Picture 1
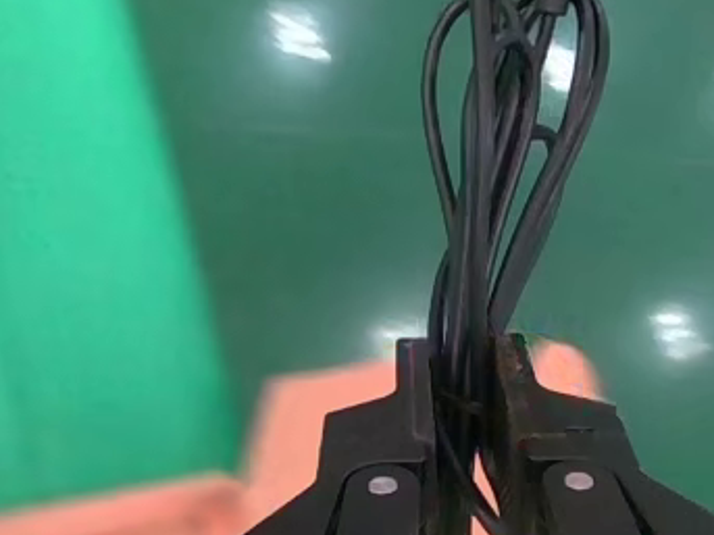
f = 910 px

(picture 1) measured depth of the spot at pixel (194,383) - 19.6 inches
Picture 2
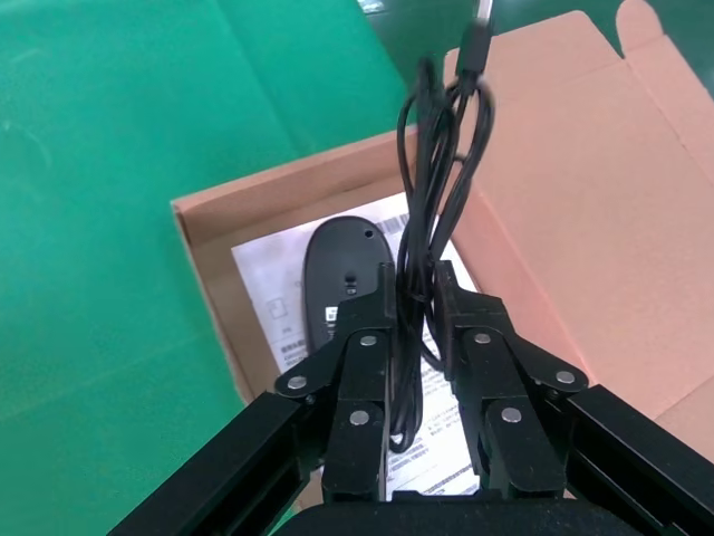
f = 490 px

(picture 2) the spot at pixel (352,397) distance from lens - 3.7 inches
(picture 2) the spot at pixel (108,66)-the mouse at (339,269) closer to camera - The mouse at (339,269)
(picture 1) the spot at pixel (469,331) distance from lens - 6.0 inches
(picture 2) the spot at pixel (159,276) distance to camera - 12.3 inches
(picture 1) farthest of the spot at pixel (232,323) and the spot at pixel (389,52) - The spot at pixel (389,52)
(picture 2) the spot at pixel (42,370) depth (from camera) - 11.1 inches
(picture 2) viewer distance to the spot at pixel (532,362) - 4.1 inches
